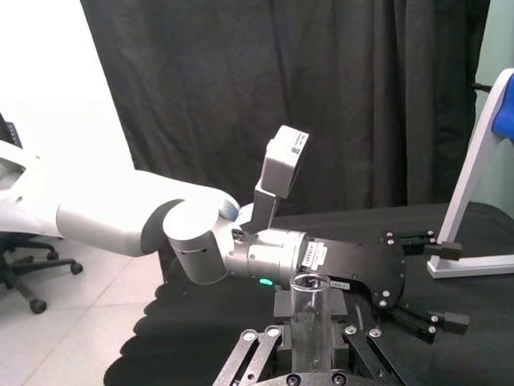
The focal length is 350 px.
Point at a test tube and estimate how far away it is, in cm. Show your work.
Position in the image: (311, 333)
Endpoints: (290, 323), (330, 322)
Apparent size = sqrt((330 - 290)**2 + (323 - 322)**2) = 40 px
True size ~ 1.7 cm
Distance from the camera = focal length * true size / apparent size = 350 * 1.7 / 40 = 14.9 cm
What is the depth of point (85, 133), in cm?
211.6
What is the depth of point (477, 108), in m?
1.10
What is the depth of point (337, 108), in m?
1.14
